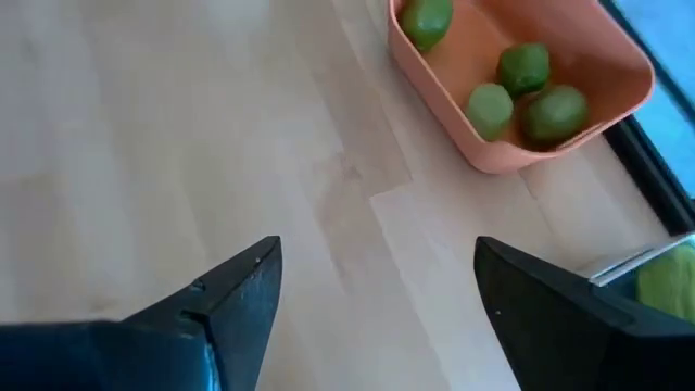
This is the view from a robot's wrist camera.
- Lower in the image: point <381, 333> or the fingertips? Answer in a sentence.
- Point <381, 333> is lower in the image.
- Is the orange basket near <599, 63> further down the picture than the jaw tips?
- No.
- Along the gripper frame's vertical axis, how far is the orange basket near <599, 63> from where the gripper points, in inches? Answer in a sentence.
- For the arm to point straight at the orange basket near <599, 63>, its up/down shift in the gripper frame is 2.2in up.
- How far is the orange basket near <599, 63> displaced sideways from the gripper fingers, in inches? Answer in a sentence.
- The left/right displacement of the orange basket near <599, 63> relative to the tool tip is 7.9in to the right.
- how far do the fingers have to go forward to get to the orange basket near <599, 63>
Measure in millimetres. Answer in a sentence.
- Measured along the approach axis, the fingertips are short of the orange basket near <599, 63> by 218mm.
